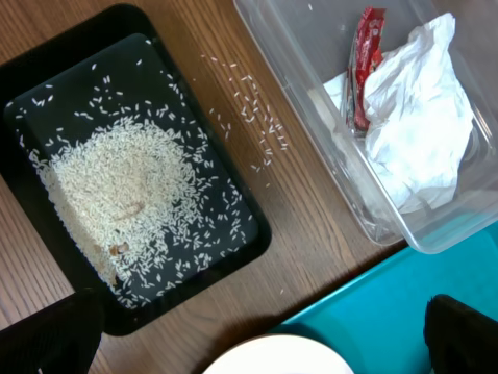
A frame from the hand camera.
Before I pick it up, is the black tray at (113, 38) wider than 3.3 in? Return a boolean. True
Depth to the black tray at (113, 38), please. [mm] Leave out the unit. 338
